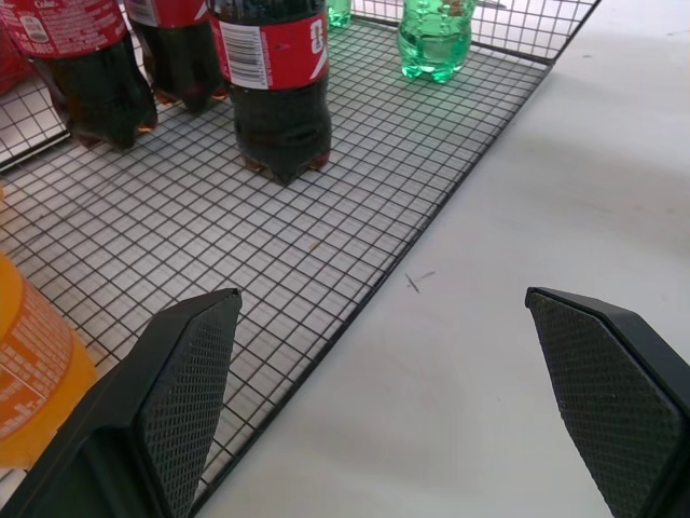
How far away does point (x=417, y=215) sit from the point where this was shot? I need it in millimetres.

252 millimetres

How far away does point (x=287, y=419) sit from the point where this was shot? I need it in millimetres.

178 millimetres

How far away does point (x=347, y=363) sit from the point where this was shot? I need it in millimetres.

194 millimetres

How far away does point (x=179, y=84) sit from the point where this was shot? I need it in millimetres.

295 millimetres

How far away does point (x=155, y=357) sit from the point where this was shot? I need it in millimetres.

68 millimetres

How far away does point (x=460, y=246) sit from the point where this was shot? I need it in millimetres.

237 millimetres

